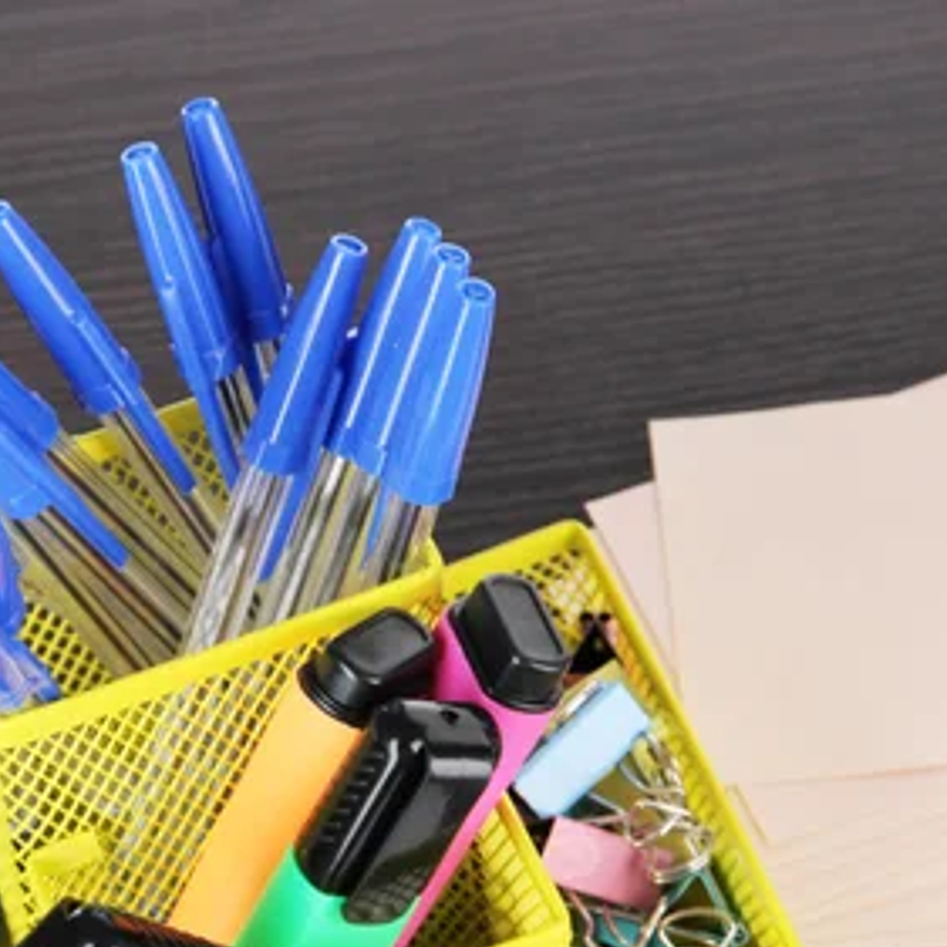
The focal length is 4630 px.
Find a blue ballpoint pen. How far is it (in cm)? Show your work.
Pixel: (281, 446)
Edge pixels: (203, 648), (352, 237)
Size in the image = sqrt((352 - 203)**2 + (648 - 237)**2) = 437 px
Actual size ~ 8.6 cm
Depth = focal length * actual size / size in the image = 4630 * 8.6 / 437 = 91.1 cm
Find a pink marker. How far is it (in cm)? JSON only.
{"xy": [510, 695], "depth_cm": 88.4}
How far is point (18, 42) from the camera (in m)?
1.21
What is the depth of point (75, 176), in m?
1.17
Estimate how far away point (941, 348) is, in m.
1.11
